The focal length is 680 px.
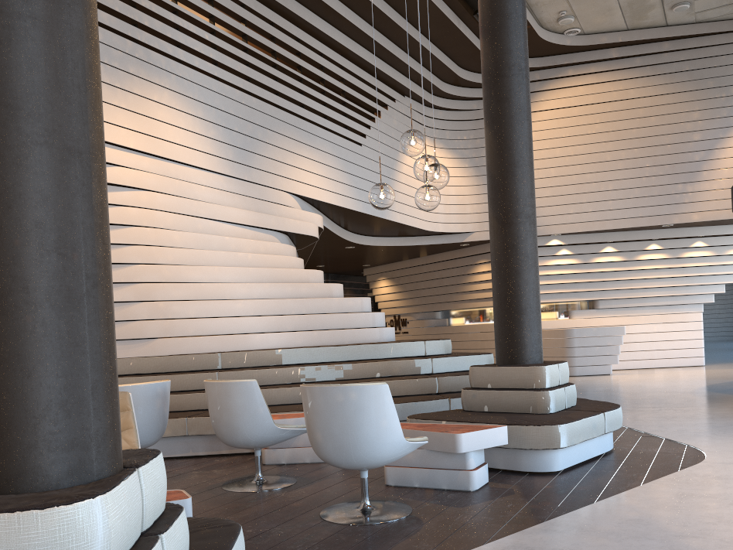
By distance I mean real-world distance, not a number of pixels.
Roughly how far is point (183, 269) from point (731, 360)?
12887 mm

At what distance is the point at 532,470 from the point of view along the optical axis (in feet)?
15.0

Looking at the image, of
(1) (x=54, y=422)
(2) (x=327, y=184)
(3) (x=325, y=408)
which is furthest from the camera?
(2) (x=327, y=184)

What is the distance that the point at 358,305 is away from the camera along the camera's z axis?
7776 mm

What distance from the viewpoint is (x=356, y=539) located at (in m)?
3.29

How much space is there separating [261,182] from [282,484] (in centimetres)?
462

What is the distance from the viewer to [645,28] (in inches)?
498

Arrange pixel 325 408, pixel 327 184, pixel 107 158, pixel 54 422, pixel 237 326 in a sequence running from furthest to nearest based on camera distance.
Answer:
pixel 327 184
pixel 237 326
pixel 107 158
pixel 325 408
pixel 54 422

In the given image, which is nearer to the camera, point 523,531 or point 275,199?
point 523,531

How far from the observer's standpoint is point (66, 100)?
1592mm

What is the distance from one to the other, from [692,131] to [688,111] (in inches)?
15.0

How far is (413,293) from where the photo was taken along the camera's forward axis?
53.8 ft

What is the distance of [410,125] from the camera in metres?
12.6

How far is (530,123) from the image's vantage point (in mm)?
5577

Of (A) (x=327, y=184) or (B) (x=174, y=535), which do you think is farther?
(A) (x=327, y=184)

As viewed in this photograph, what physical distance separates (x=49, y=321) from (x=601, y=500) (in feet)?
10.9

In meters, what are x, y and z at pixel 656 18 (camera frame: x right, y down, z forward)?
(4.97, -4.36, 12.30)

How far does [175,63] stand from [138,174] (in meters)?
1.37

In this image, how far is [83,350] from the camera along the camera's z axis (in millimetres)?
1549

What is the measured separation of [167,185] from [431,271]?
966 centimetres

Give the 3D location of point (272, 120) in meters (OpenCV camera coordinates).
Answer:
(-1.17, -1.91, 8.71)

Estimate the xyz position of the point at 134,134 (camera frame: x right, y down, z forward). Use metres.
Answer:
(-2.21, -1.32, 6.61)

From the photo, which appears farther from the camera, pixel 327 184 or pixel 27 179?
pixel 327 184
